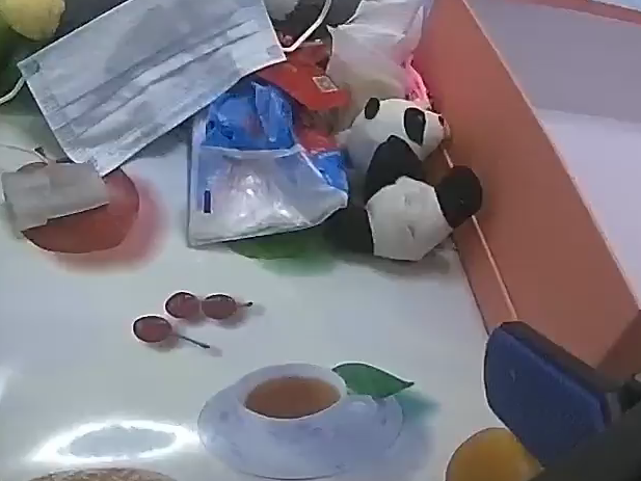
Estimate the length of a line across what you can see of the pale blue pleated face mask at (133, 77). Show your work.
Real span ≈ 17.7 cm
Endpoints: (49, 125), (264, 4)
Span in pixels = √((264 − 49)² + (125 − 4)²) = 247 px
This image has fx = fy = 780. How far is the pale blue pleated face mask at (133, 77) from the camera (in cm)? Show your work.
Distance = focal length × real span / span in pixels = 780 × 17.7 / 247 = 55.9 cm
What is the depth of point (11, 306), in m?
0.41
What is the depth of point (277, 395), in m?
0.40
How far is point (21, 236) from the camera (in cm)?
45.4
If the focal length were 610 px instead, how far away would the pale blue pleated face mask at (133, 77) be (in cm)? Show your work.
Distance = focal length × real span / span in pixels = 610 × 17.7 / 247 = 43.7 cm
